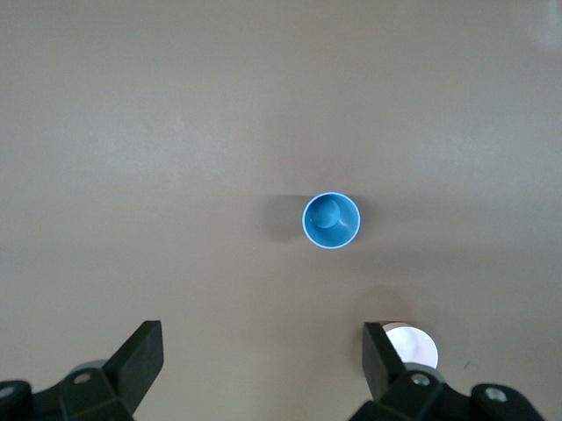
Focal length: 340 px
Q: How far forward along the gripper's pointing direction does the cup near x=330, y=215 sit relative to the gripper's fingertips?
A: 438 mm
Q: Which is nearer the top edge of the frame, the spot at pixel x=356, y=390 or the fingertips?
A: The fingertips
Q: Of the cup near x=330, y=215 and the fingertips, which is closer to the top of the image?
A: The cup near x=330, y=215
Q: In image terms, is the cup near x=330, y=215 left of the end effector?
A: No
